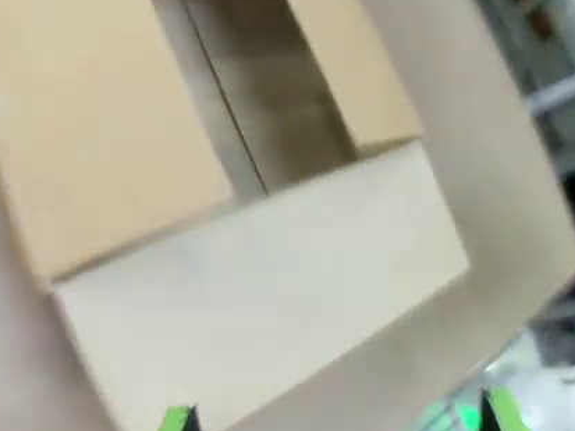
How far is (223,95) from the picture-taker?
1.617ft

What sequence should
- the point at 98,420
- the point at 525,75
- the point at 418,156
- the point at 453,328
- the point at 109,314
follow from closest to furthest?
the point at 109,314 → the point at 98,420 → the point at 418,156 → the point at 453,328 → the point at 525,75

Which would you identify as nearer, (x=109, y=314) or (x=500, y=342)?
(x=109, y=314)

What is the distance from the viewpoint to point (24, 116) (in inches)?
11.29

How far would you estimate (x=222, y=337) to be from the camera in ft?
1.075

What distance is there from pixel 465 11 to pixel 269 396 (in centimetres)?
74.6

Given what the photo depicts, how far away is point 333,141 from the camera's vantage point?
0.544m

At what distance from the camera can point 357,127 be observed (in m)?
0.385

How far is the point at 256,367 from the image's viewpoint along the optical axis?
1.095 ft

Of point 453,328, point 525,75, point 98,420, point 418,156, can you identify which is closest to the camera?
point 98,420

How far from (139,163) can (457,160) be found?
482 mm

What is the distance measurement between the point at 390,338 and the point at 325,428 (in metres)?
0.124

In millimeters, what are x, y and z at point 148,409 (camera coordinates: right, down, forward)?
(-88, 120, 291)

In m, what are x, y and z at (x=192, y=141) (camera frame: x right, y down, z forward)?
(-0.058, -0.046, 0.304)

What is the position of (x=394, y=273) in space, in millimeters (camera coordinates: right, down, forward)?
(90, 48, 416)

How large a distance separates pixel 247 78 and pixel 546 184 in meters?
0.551

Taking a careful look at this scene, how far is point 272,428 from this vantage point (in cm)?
42.5

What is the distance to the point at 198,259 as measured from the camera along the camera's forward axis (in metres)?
0.333

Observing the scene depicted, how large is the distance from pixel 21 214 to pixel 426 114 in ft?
1.728

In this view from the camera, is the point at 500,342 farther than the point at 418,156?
Yes

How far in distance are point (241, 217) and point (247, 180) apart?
0.417ft

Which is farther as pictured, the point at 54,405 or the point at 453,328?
the point at 453,328

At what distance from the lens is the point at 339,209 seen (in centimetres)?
40.3
